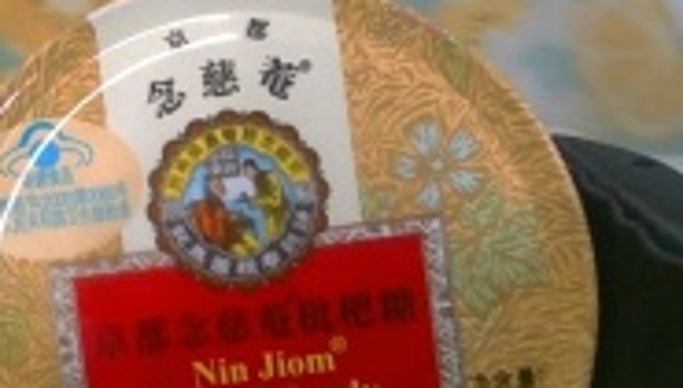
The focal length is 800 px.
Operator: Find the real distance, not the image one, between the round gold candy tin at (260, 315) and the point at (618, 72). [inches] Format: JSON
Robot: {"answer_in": 8.0}
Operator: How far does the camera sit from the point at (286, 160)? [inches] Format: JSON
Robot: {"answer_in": 3.0}
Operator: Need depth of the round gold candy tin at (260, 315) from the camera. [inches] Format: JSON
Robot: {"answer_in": 2.9}
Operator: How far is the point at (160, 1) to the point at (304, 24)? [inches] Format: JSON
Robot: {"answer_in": 0.5}
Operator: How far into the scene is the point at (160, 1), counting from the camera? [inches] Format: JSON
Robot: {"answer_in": 3.0}
